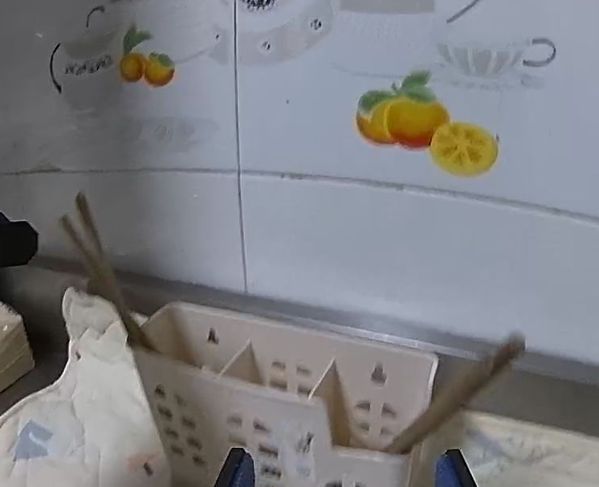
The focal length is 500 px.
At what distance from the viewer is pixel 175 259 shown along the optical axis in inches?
18.32

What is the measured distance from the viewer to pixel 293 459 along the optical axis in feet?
0.899

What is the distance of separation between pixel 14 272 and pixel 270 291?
368 millimetres

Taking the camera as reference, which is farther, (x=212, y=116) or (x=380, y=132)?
(x=212, y=116)

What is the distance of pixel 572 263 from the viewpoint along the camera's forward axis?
1.005 ft

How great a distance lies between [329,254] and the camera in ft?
1.285

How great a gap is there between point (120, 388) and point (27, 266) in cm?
21.0

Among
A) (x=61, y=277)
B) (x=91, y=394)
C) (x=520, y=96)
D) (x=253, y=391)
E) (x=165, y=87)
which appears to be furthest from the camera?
(x=61, y=277)

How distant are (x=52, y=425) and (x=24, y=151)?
0.315 metres

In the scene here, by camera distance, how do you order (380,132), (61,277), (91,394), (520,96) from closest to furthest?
(520,96) < (380,132) < (91,394) < (61,277)

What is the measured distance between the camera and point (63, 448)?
39.1cm

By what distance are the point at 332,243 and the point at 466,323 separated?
121 mm

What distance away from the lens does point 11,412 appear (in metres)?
0.415

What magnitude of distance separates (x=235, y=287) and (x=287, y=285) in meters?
0.053

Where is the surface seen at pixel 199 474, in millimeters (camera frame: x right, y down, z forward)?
(-76, 166, 329)

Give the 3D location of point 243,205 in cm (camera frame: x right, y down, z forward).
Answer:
(-4.6, -3.2, 41.1)

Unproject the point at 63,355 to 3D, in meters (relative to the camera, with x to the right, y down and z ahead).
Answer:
(-0.300, 0.128, 0.563)

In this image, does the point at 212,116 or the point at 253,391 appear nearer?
the point at 253,391

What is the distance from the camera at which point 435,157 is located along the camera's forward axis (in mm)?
329

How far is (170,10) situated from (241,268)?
0.778ft

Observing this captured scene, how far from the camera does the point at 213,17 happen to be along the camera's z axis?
364mm

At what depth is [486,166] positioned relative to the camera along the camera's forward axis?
0.315 metres

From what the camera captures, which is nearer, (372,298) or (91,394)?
(372,298)
